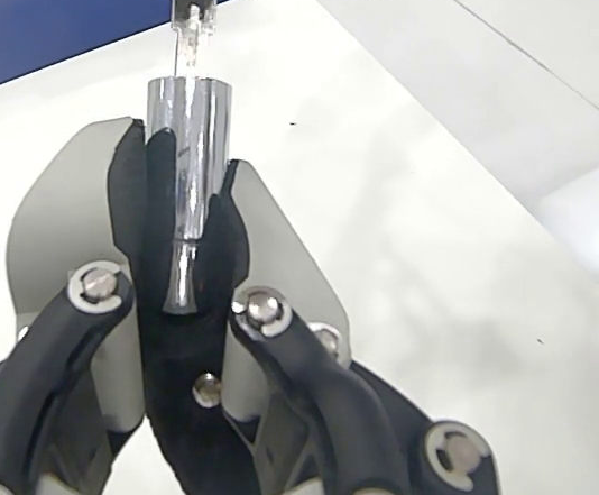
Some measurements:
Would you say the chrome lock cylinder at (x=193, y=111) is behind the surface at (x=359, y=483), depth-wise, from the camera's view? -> yes
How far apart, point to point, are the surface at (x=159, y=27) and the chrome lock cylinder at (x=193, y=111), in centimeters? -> 54.0 cm
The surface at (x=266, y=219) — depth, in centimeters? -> 11.0 cm
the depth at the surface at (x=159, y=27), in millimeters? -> 589 mm
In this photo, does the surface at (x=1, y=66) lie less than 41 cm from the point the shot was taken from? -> no
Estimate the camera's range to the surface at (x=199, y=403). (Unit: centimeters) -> 10.9 cm
